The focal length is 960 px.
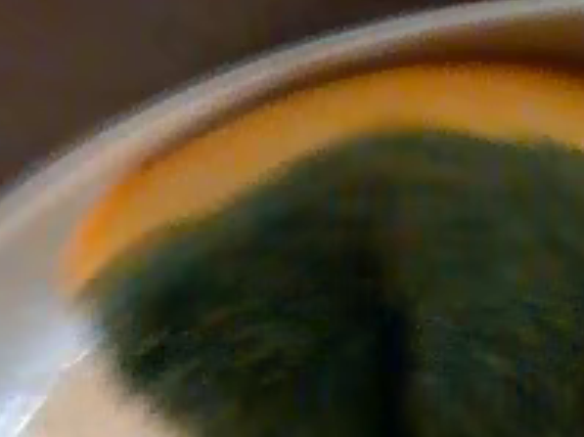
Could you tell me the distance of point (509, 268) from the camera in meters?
0.090

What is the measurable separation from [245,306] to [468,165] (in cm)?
2.6

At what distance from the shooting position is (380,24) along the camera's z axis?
99 millimetres

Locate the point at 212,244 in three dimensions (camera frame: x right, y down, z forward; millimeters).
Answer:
(-7, 2, 97)

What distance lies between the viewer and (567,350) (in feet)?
0.299

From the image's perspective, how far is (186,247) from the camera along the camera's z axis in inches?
3.86

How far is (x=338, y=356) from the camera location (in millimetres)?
92

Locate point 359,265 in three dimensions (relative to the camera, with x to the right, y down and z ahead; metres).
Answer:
(0.007, 0.004, 0.092)

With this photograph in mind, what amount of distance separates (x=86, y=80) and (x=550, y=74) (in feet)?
0.167

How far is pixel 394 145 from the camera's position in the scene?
91 millimetres

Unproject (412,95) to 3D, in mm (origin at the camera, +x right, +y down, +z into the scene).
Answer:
(12, -12, 90)

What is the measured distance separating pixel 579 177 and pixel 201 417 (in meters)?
0.045

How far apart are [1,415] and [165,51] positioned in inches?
1.83

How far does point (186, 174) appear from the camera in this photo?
0.097 m

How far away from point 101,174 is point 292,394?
0.034 metres

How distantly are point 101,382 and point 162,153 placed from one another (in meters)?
0.029

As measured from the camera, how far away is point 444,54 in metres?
0.097

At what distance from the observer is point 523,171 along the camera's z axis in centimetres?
8.9
